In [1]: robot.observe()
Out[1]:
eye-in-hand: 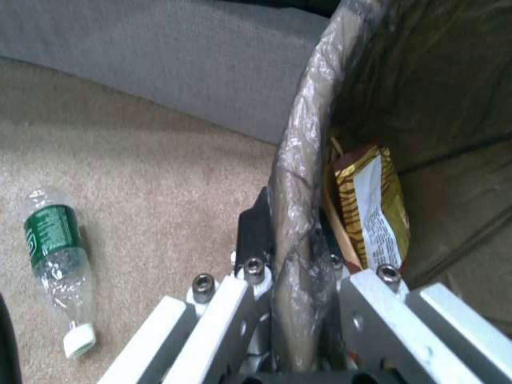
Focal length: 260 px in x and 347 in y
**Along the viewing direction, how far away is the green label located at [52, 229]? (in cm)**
About 35.2 cm.

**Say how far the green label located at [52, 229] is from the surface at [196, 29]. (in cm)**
About 28.9 cm.

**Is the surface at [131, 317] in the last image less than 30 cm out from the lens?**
No.

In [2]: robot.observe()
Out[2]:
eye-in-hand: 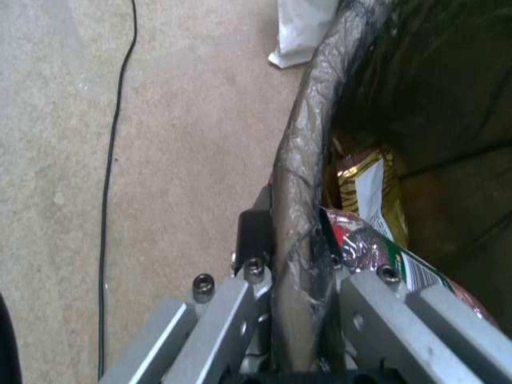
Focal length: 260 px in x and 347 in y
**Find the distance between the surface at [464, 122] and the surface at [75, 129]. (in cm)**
About 54.7 cm.

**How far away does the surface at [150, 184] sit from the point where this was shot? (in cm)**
About 43.4 cm.

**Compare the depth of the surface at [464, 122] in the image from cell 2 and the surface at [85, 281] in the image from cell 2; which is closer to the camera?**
The surface at [464, 122] in the image from cell 2.

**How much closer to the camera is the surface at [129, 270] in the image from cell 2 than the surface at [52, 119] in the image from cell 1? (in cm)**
8.9 cm.

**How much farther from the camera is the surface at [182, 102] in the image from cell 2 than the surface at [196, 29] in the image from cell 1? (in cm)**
13.2 cm.

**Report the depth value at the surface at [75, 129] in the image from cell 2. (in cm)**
About 45.5 cm.

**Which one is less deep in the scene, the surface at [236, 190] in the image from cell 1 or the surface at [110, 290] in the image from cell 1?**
The surface at [110, 290] in the image from cell 1.

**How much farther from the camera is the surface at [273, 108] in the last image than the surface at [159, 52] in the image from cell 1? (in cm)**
11.8 cm.

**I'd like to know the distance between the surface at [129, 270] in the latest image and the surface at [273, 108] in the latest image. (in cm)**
About 34.6 cm.

